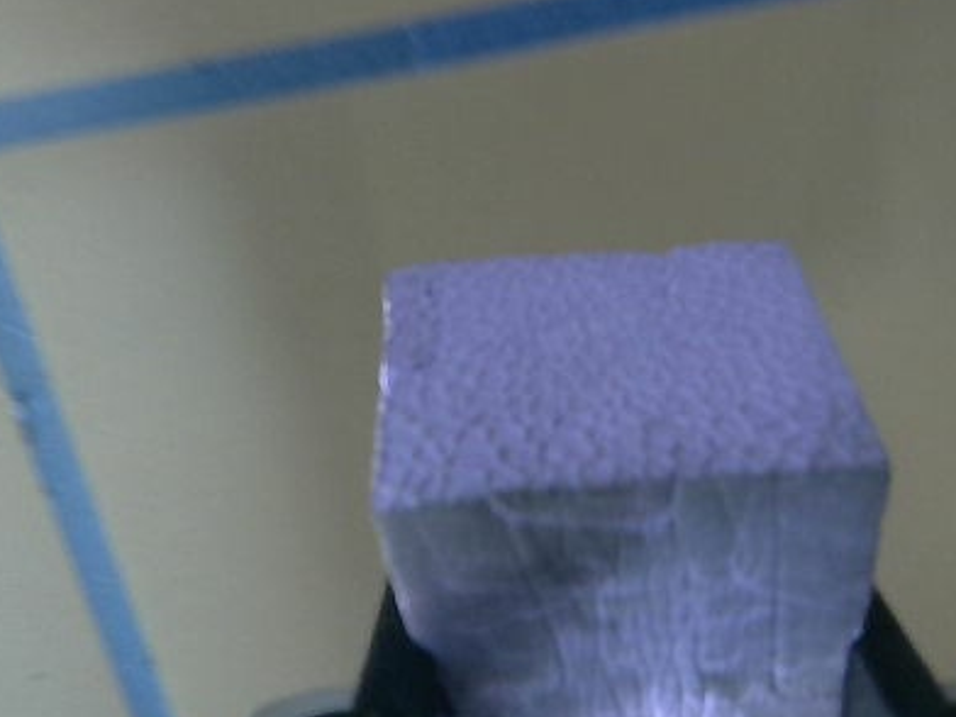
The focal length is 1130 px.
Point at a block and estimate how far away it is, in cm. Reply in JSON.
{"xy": [630, 469], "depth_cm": 11.9}
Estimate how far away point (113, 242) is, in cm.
26.9
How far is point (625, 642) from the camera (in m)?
0.126
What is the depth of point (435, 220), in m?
0.269
